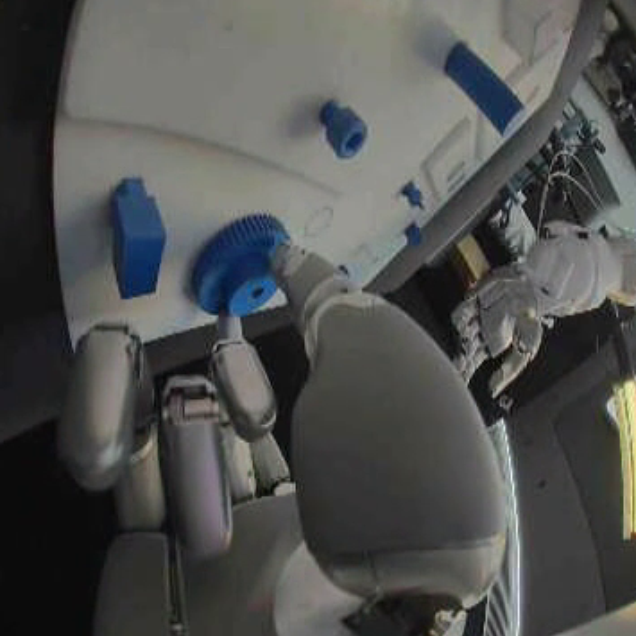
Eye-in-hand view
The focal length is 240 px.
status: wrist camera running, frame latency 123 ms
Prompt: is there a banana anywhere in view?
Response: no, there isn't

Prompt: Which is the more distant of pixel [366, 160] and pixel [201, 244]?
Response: Pixel [366, 160].

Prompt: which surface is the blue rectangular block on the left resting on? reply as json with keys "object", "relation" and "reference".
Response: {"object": "blue rectangular block", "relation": "on", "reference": "white board"}

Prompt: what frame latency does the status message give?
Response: the status message gives a frame latency of 123 ms.

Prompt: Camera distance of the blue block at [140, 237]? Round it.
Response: Approximately 0.05 metres.

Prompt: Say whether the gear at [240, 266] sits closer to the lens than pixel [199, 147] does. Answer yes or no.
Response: No.

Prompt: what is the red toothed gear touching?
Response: the toothed gear is actually blue, and the robot's fingers are touching it.

